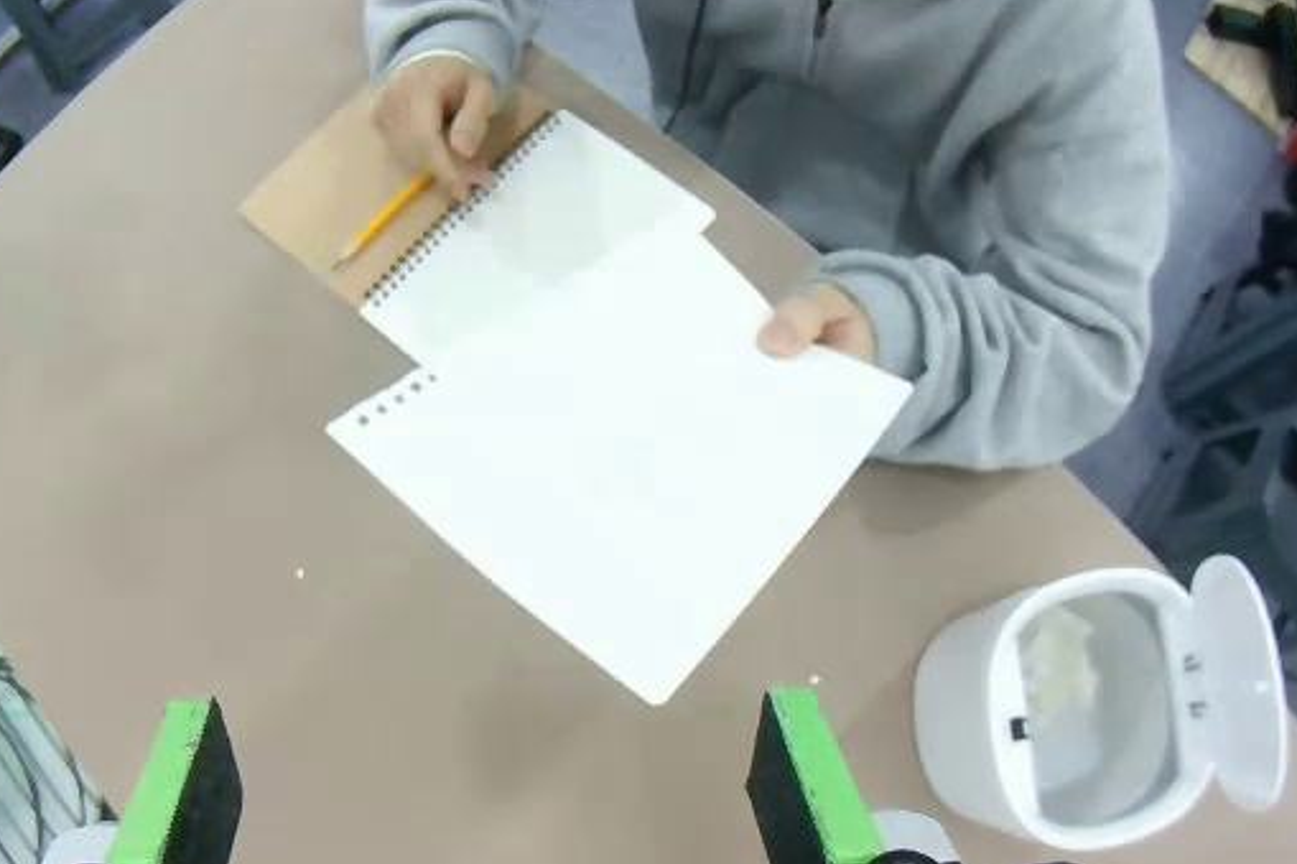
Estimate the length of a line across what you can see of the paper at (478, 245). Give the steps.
Actual size: about 21.1 cm
Edge pixels: (370, 299), (645, 163)
Size in the image = sqrt((645 - 370)^2 + (299 - 163)^2) = 307 px
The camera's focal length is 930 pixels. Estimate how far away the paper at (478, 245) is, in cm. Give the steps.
Distance = focal length * actual size / size in the image = 930 * 21.1 / 307 = 63.9 cm
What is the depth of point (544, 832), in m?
0.523
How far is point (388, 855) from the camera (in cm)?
52.7
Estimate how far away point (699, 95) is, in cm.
77.0
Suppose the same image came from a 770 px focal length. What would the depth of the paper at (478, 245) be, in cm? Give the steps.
Distance = focal length * actual size / size in the image = 770 * 21.1 / 307 = 52.9 cm
